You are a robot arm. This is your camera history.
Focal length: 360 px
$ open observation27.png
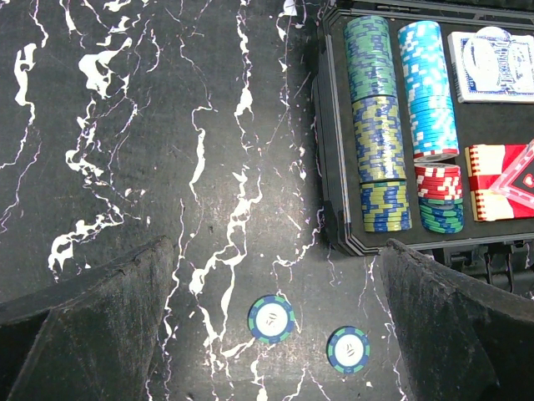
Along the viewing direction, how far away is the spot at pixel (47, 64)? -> 29.7 centimetres
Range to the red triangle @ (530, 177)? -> 29.7 centimetres
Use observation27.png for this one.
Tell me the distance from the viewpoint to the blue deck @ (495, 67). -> 31.5 centimetres
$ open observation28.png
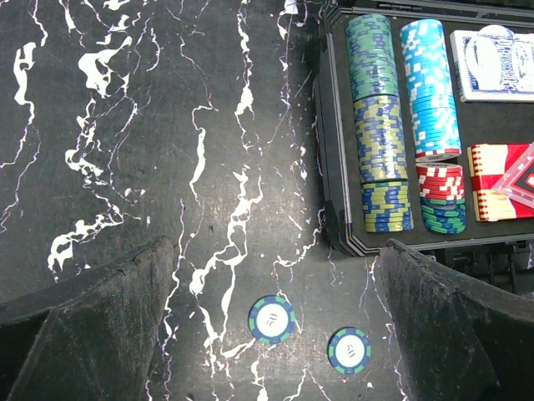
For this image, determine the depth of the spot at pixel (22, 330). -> 6.4 centimetres
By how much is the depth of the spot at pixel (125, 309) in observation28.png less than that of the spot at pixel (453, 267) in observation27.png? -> 20.1 centimetres
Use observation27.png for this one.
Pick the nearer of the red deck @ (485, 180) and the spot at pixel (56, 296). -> The spot at pixel (56, 296)
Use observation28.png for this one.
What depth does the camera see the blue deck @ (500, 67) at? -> 31.3 centimetres
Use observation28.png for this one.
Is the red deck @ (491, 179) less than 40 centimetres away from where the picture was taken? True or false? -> True
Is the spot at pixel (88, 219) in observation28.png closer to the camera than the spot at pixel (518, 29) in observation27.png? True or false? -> True
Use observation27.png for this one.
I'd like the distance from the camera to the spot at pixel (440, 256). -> 29.9 centimetres
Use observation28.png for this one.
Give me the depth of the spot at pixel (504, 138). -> 31.4 centimetres
